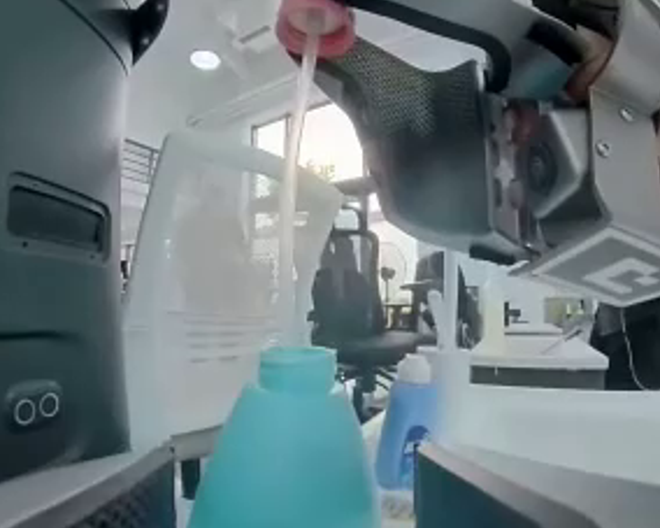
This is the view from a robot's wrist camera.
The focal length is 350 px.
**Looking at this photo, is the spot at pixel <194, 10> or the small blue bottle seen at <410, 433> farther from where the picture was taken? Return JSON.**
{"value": "spot at pixel <194, 10>"}

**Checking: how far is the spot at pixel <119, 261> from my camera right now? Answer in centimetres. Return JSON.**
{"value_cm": 35.3}

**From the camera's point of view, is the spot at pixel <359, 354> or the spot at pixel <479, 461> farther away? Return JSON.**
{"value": "spot at pixel <359, 354>"}

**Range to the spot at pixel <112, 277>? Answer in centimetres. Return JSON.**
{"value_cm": 33.0}

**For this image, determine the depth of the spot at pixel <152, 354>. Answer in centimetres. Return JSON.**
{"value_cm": 50.0}

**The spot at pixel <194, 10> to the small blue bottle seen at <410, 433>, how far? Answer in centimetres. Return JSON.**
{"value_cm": 608.7}

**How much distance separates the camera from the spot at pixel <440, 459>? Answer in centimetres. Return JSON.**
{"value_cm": 7.8}

